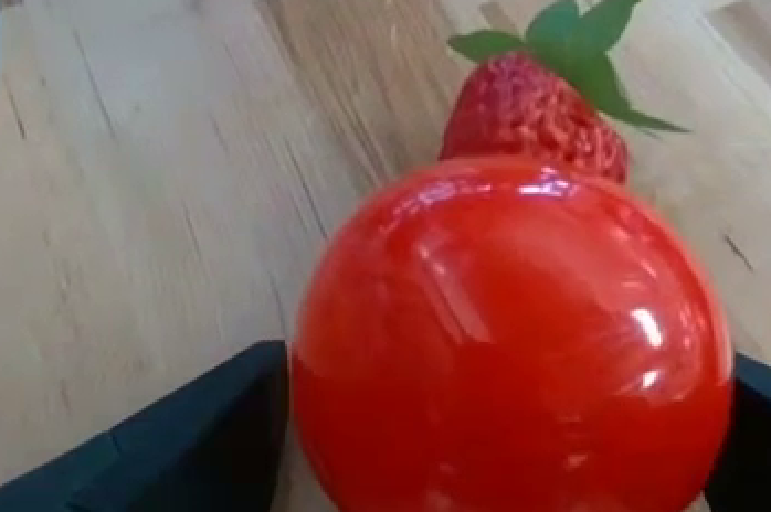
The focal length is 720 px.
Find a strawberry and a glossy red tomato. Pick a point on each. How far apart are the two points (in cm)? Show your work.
Strawberry: at (540, 100), depth ~ 10.7 cm
Glossy red tomato: at (507, 367), depth ~ 7.1 cm
Difference across the image ~ 3.5 cm
Depth difference = 10.7 - 7.1 = 3.6 cm
Straight-line distance = sqrt(difference across the image**2 + depth difference**2) = sqrt(3.5**2 + 3.6**2) = 5.0 cm
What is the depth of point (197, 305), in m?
0.119
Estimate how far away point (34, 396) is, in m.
0.110
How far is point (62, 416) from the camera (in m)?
0.109
